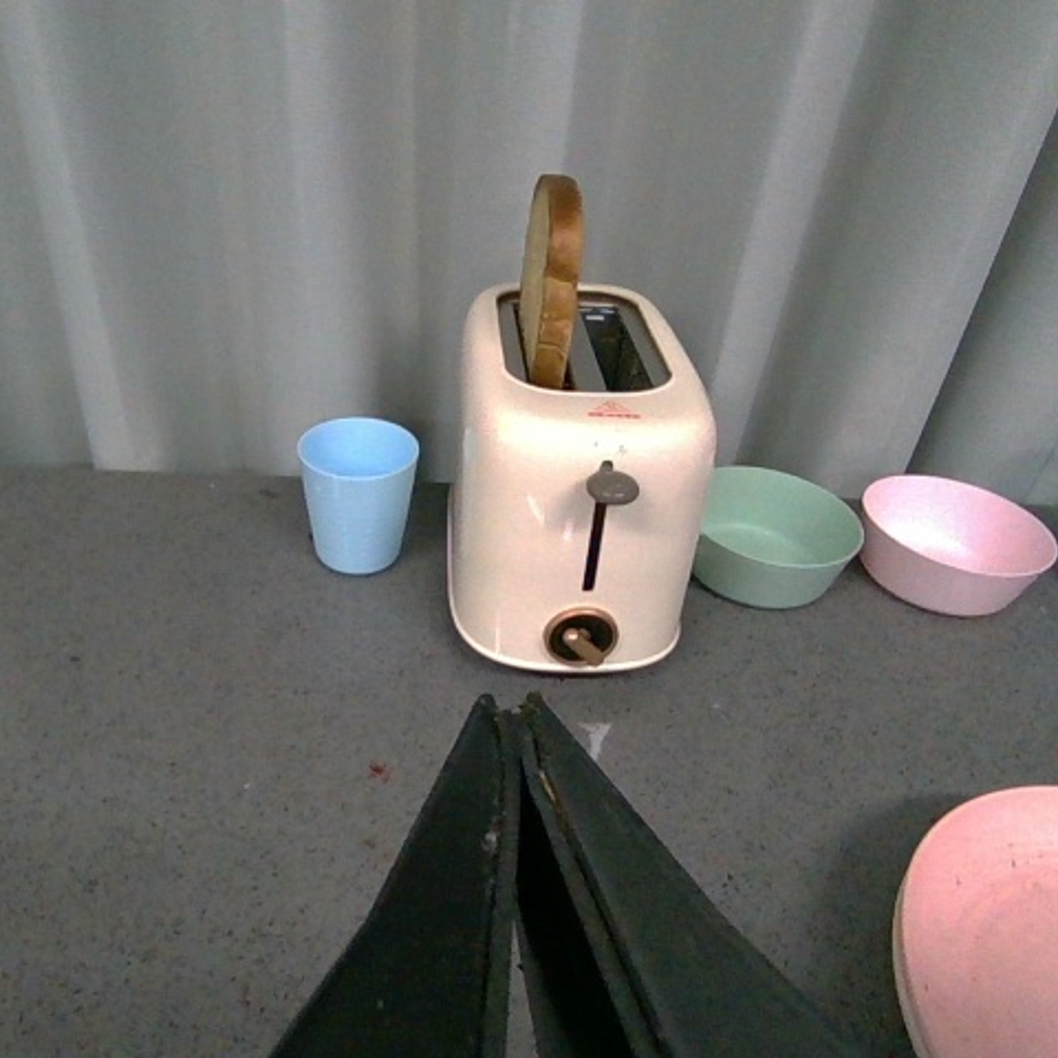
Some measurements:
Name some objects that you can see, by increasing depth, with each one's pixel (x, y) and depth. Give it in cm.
cream toaster: [576, 510]; 43.4 cm
bread slice: [554, 247]; 45.0 cm
blue cup: [358, 472]; 60.4 cm
pink bowl: [933, 543]; 63.0 cm
green bowl: [770, 538]; 63.6 cm

